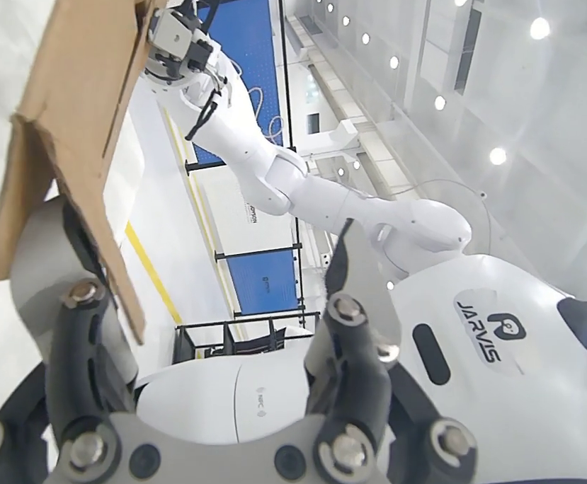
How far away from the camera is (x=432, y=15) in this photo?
167.47 inches

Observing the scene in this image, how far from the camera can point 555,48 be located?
305.7cm

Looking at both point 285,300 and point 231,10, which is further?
point 285,300

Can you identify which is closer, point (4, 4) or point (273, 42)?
point (4, 4)

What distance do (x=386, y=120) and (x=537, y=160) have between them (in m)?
2.47

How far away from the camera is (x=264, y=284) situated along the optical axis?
430.1cm

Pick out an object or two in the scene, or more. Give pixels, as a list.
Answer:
- carton panel (86, 77)

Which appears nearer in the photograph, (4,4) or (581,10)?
(4,4)

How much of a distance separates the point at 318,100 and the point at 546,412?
6.27 m

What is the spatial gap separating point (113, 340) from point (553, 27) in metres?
4.09

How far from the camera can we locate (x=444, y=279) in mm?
462

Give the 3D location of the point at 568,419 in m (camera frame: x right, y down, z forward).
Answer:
(0.245, 0.159, 0.343)

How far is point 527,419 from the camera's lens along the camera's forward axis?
0.34m

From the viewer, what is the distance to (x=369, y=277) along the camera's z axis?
108 millimetres

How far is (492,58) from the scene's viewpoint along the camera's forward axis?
12.059 ft

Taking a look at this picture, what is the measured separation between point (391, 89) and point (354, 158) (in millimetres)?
1183

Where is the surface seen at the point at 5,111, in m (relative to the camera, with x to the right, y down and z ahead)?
(-0.276, -0.127, 0.269)

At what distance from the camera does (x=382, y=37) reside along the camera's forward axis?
5.12m
